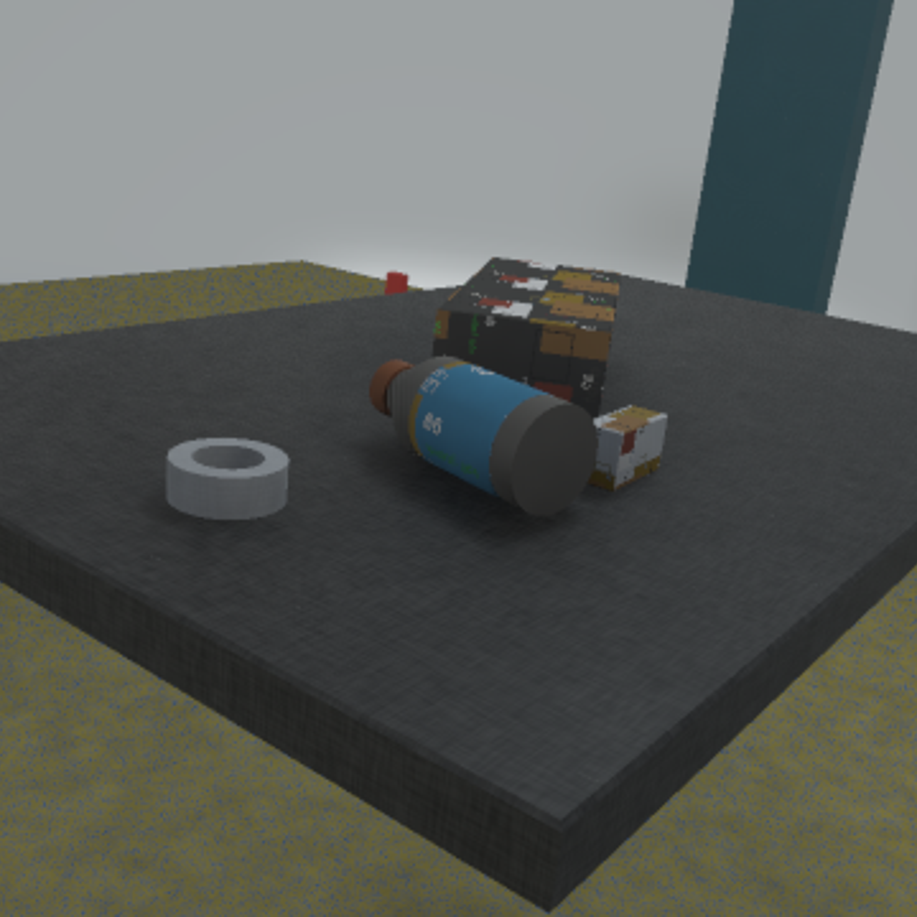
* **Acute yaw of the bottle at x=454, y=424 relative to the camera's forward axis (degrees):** 41 deg
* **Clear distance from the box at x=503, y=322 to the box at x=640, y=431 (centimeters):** 3.0 centimeters
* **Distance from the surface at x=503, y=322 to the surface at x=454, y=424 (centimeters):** 12.2 centimeters
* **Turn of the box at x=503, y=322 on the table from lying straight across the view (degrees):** 81 deg
